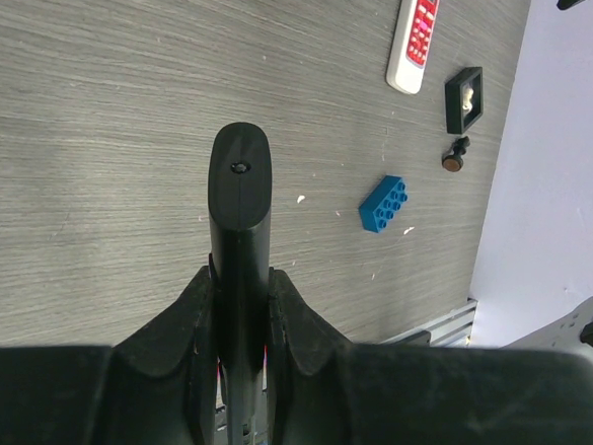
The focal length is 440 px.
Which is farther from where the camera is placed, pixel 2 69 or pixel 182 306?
pixel 2 69

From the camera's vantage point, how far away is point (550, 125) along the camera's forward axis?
2.498 ft

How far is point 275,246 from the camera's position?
0.401 m

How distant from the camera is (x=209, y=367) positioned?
95 mm

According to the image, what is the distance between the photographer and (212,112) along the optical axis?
1.039ft

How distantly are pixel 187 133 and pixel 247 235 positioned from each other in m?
0.231

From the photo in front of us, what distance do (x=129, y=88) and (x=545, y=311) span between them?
0.766 metres

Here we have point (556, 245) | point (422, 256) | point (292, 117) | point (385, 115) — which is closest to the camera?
point (292, 117)

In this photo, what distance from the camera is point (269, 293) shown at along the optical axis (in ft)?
0.376

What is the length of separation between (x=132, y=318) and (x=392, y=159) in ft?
1.155

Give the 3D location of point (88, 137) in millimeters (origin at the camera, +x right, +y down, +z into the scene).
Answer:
(-125, -51, 251)

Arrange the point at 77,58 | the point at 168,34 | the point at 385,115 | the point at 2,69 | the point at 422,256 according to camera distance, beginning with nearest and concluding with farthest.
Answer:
1. the point at 2,69
2. the point at 77,58
3. the point at 168,34
4. the point at 385,115
5. the point at 422,256

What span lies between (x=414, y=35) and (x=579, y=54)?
418 millimetres

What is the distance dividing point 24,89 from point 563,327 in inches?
17.96

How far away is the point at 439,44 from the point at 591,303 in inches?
13.21

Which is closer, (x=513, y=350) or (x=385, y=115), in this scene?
(x=513, y=350)

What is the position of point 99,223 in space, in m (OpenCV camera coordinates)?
(-0.126, 0.001, 0.267)

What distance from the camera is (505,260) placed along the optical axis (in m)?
0.812

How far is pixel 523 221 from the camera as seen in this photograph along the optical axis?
2.592 feet

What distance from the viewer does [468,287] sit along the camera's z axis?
0.825 m

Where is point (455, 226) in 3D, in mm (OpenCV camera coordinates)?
(247, 6, 718)

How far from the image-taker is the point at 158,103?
282 mm

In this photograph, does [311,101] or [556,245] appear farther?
[556,245]
